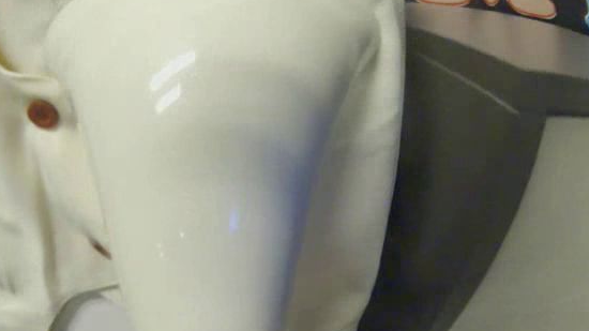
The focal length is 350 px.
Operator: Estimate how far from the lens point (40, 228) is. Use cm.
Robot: roughly 13.8 cm
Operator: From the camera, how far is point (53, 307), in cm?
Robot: roughly 15.6 cm
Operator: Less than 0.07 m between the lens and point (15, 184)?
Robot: no
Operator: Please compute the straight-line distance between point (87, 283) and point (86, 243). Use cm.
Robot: roughly 3.0 cm
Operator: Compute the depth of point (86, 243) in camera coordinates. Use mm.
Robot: roughly 146 mm
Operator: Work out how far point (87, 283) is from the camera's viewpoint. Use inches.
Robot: roughly 6.0 in
